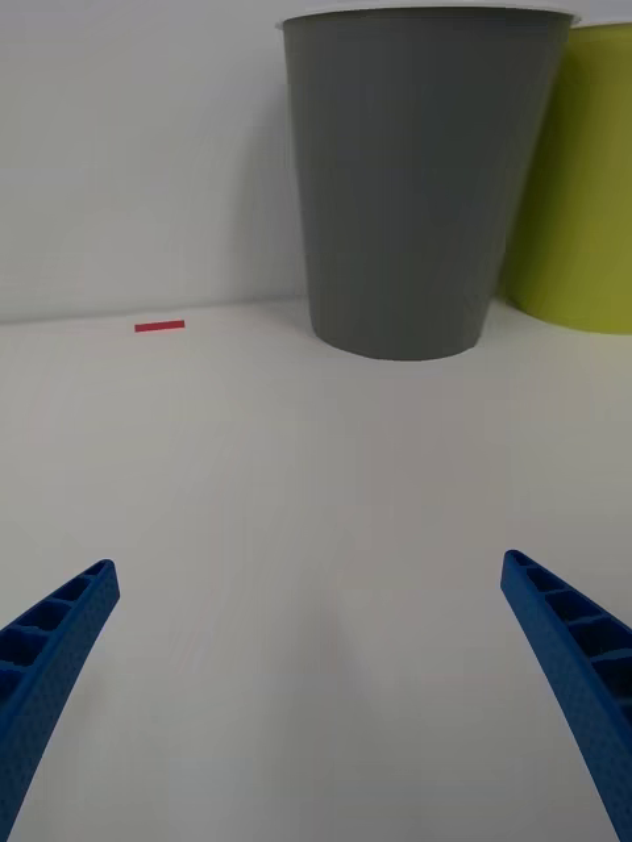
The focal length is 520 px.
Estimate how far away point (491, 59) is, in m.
0.30
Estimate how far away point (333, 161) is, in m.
0.35
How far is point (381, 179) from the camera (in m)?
0.35
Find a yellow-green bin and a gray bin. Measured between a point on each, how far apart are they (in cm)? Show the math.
Yellow-green bin: at (572, 244), depth ~ 44.7 cm
Gray bin: at (414, 162), depth ~ 33.5 cm
Offset across the image ~ 16.0 cm
Depth offset = 44.7 - 33.5 = 11.2 cm
Distance = sqrt(offset across the image**2 + depth offset**2) = sqrt(16.0**2 + 11.2**2) = 19.5 cm
